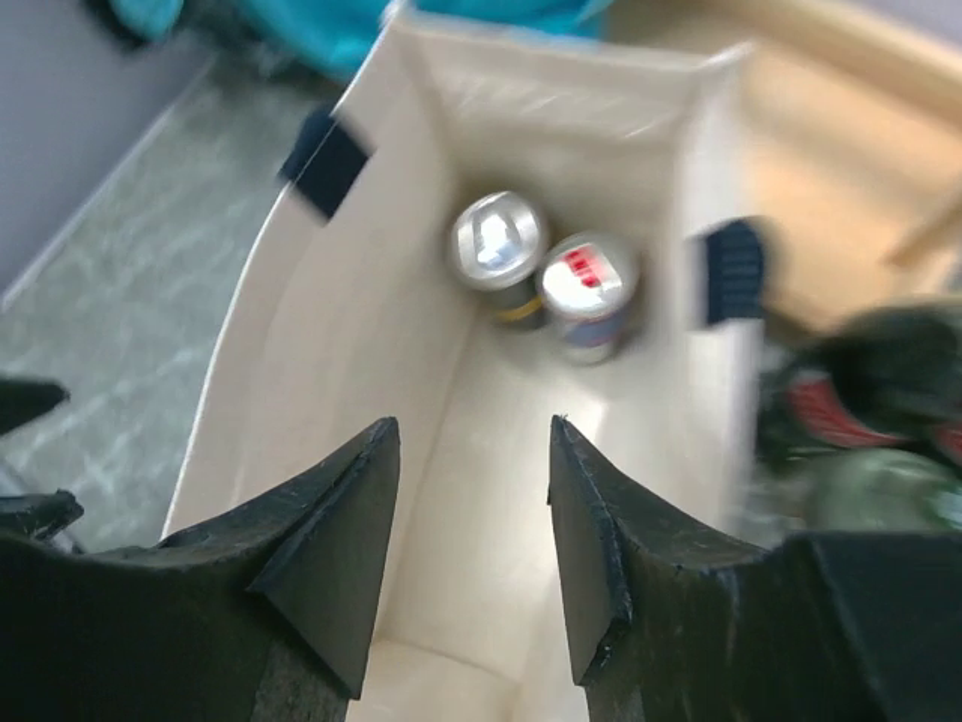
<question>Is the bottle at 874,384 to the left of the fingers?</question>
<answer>No</answer>
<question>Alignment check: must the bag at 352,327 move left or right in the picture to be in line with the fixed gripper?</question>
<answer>Right</answer>
